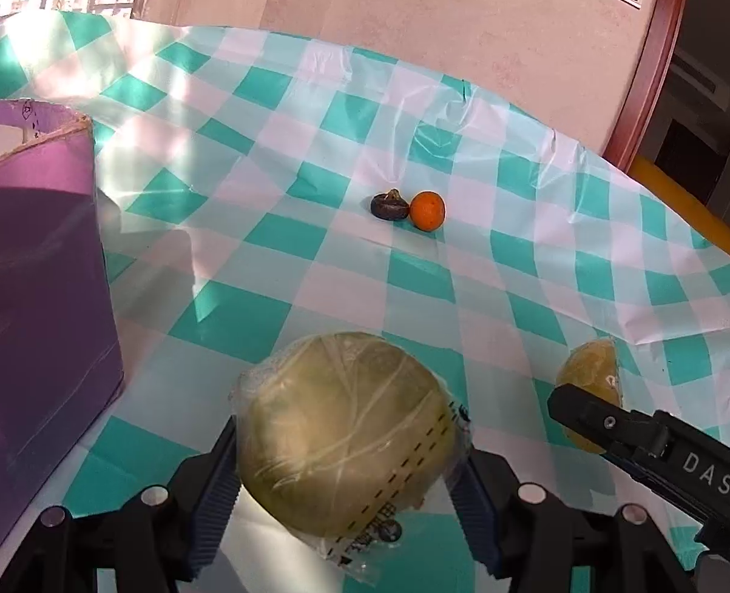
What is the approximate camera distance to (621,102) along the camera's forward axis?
1.945 ft

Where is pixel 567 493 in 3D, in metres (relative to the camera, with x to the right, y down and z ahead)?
(0.115, 0.106, 0.165)

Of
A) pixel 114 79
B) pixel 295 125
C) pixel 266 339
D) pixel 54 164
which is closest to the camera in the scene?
pixel 54 164

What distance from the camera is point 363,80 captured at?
0.397m

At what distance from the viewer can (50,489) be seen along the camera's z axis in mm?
91

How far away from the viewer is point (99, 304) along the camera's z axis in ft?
0.365

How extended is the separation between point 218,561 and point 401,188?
39.9 cm

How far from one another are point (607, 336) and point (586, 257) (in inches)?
4.31

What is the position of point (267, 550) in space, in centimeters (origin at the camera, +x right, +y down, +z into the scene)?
(-3.5, 9.2, 10.9)

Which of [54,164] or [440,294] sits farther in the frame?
[440,294]

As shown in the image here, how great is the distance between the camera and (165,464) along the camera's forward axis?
123 mm

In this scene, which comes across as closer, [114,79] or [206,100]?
[114,79]

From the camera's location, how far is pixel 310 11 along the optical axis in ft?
2.502

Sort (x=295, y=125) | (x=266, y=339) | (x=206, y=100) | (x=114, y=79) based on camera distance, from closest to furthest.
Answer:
(x=266, y=339) → (x=114, y=79) → (x=206, y=100) → (x=295, y=125)

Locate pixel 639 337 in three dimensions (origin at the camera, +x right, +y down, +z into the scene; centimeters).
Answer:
(32.0, 3.9, 34.8)

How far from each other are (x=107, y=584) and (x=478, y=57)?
3.214 feet

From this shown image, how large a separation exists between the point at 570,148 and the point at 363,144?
274 mm

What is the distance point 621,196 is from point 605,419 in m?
0.423

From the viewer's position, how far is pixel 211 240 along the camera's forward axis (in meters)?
0.262

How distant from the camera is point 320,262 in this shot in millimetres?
277

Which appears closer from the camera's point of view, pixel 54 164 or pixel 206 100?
pixel 54 164

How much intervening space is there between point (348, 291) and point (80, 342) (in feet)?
0.584

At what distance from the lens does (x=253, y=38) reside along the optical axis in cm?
38.3
